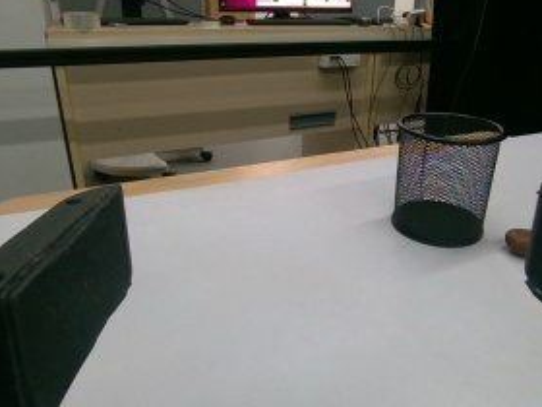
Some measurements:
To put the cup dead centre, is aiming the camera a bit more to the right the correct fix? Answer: yes
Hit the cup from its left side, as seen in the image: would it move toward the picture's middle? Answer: no
